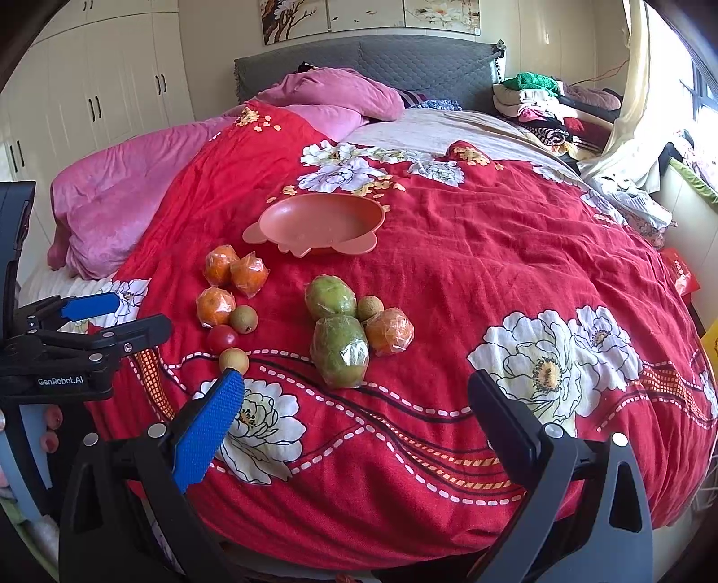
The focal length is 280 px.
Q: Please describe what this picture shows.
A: Robot grippers reach over a bed with a red floral cover, on which sit a pinkish-orange dish and several round fruits, some wrapped in clear plastic.
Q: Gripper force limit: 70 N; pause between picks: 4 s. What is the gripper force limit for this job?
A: The gripper force limit is 70 N.
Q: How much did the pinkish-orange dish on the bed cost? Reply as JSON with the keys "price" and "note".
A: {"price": null, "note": "The price can't be told from the photo."}
Q: Who is nearer to the camera, the spot at <482, 350> or the spot at <344, 489>?
A: The spot at <344, 489>
Q: Can you tell me which is farther away, the spot at <269, 171> or the spot at <509, 353>?
A: The spot at <269, 171>
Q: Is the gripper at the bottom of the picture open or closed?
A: It is open.
Q: Could you figure out which of the empty pink plate at <320, 221> and the spot at <370, 293> is farther away?
A: The empty pink plate at <320, 221>
Q: What distance is there between the spot at <370, 293> and the empty pink plate at <320, 221>?
A: Approx. 15.2 centimeters
